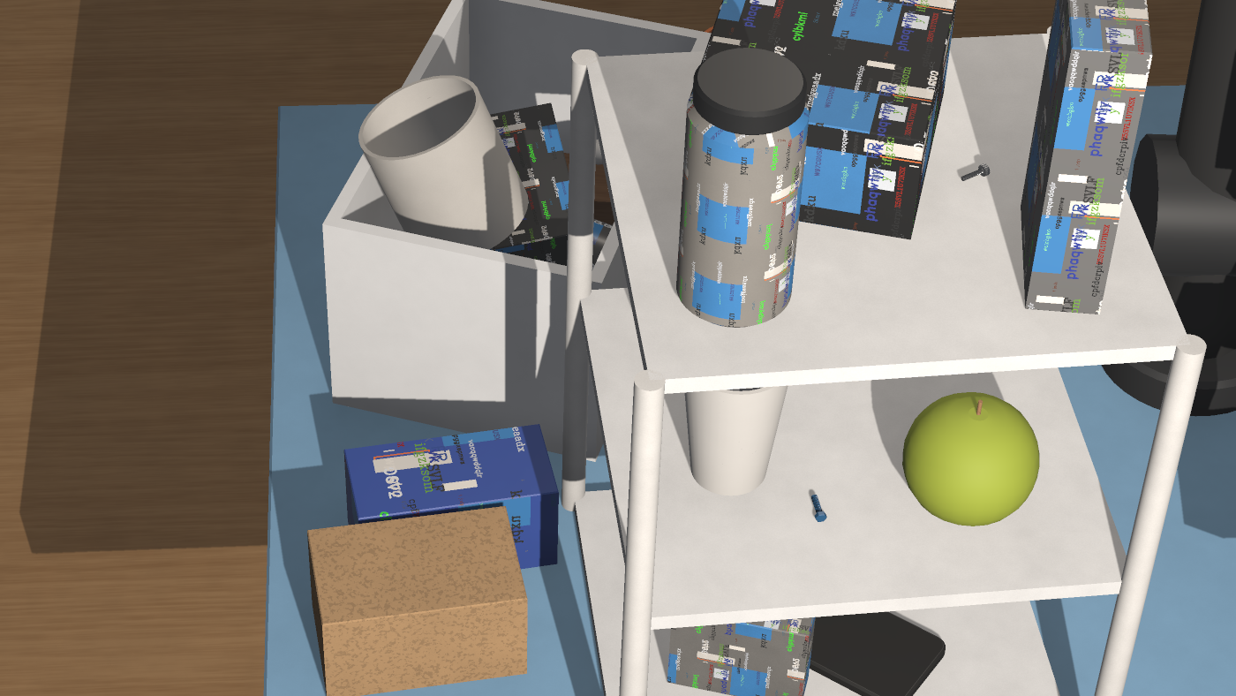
[INFO] depth to the spot at pixel (700, 402): 1.57 m
[INFO] front-most of the spot at pixel (800, 654), the box located at (1082, 150): The box located at (1082, 150)
[INFO] depth to the jar located at (742, 186): 1.38 m
